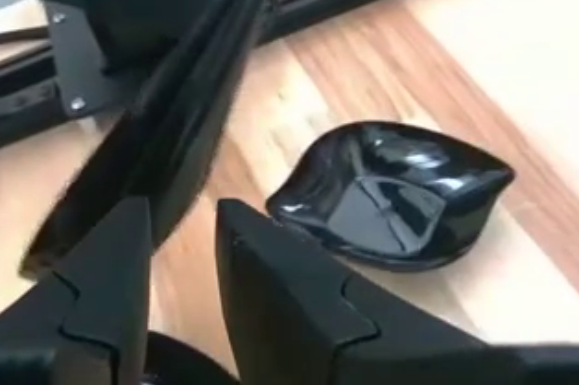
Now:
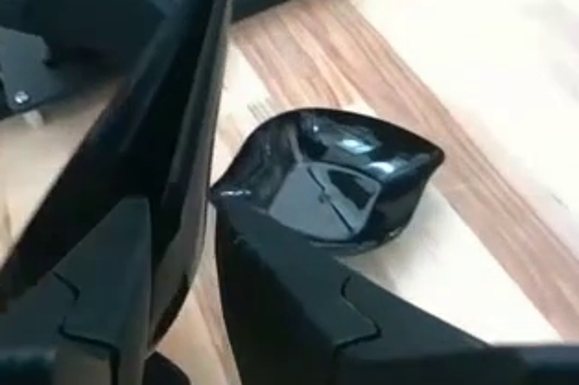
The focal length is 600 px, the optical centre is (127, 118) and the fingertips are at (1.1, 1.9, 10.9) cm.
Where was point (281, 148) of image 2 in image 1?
[342, 162]
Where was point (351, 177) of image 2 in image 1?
[415, 193]
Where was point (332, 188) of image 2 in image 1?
[394, 203]
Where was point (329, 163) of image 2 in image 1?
[392, 177]
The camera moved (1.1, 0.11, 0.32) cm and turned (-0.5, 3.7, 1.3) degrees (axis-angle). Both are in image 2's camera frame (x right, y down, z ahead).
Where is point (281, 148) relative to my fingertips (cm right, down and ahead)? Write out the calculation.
Match in image 1: (342, 162)
Lens distortion: small
Corrected for the turn = (342, 162) rotated by (0.5, -3.7, -1.3) degrees = (300, 152)
Disparity in x = 300 − 281 = 19 px
Pixels from centre = 300 − 127 = 173 px
Depth = (focal length × move right − pixels from centre × move ahead) / disparity = (600 × 1.1 − 173 × 0.32) / 19 = (660 − 55.36) / 19 = 604.64 / 19 = 31.8 cm
Right of the camera = (x − centre x) × depth / focal length = (281 − 127) × 31.8 / 600 = 8.2 cm
Down from the camera = (y − centre y) × depth / focal length = (148 − 118) × 31.8 / 600 = 1.6 cm
From the fingertips = (right, down, depth) − fingertips = (8.2, 1.6, 31.8) − (1.1, 1.9, 10.9) = (7.1, -0.3, 20.9) cm
Would closing now pinch that exact spot? no
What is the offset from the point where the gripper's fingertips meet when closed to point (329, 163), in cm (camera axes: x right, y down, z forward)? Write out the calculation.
Match in image 1: (392, 177)
Lens distortion: small
Corrected for the turn = (392, 177) rotated by (0.5, -3.7, -1.3) degrees = (348, 165)
Disparity in x = 348 − 329 = 19 px
Pixels from centre = 348 − 127 = 221 px
Depth = (focal length × move right − pixels from centre × move ahead) / disparity = (600 × 1.1 − 221 × 0.32) / 19 = (660 − 70.72) / 19 = 589.28 / 19 = 31.0 cm
Right of the camera = (x − centre x) × depth / focal length = (329 − 127) × 31.0 / 600 = 10.4 cm
Down from the camera = (y − centre y) × depth / focal length = (163 − 118) × 31.0 / 600 = 2.3 cm
From the fingertips = (right, down, depth) − fingertips = (10.4, 2.3, 31.0) − (1.1, 1.9, 10.9) = (9.3, 0.4, 20.1) cm
Would closing now pinch that exact spot? no
